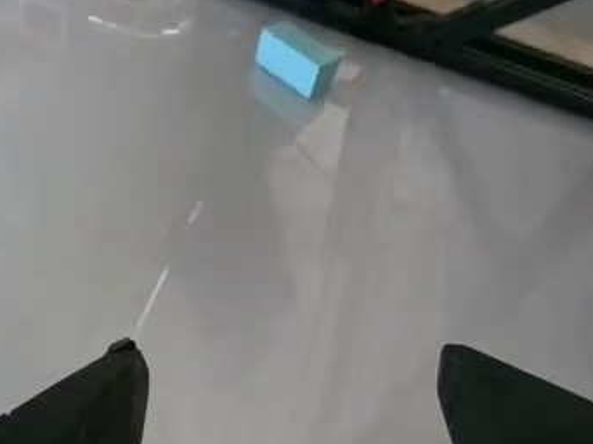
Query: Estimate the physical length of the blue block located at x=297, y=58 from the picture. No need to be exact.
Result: approximately 7cm
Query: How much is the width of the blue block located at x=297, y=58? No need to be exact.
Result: approximately 4cm
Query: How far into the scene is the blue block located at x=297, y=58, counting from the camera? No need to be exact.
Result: approximately 44cm
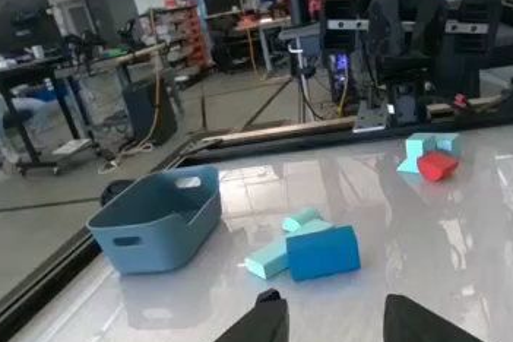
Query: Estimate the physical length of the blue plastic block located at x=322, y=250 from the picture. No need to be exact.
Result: approximately 6cm
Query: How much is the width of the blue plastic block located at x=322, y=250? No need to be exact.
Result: approximately 3cm
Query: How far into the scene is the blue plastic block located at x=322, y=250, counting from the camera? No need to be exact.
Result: approximately 37cm
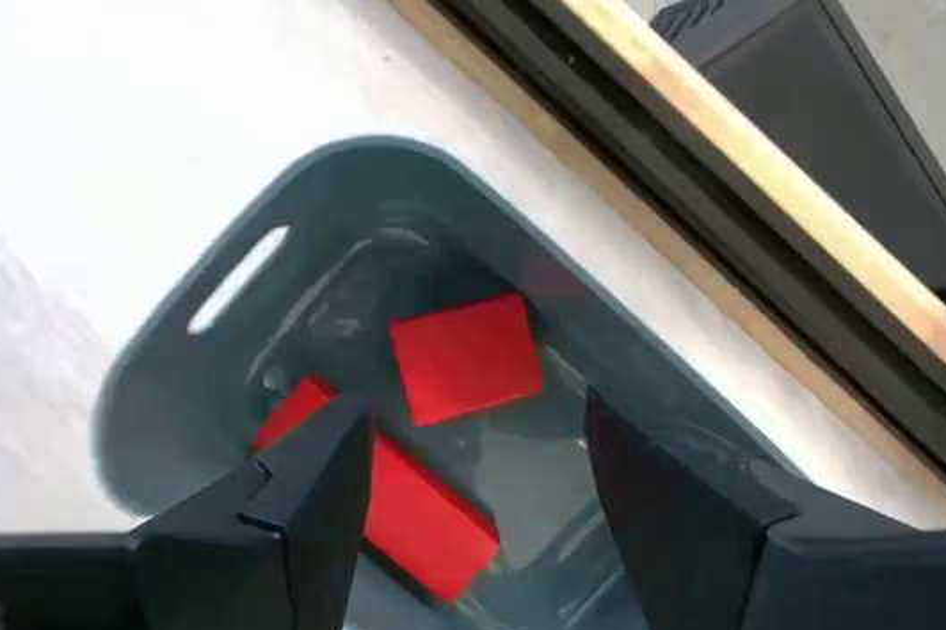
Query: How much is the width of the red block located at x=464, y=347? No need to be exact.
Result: approximately 4cm
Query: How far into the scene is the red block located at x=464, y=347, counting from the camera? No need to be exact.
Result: approximately 16cm
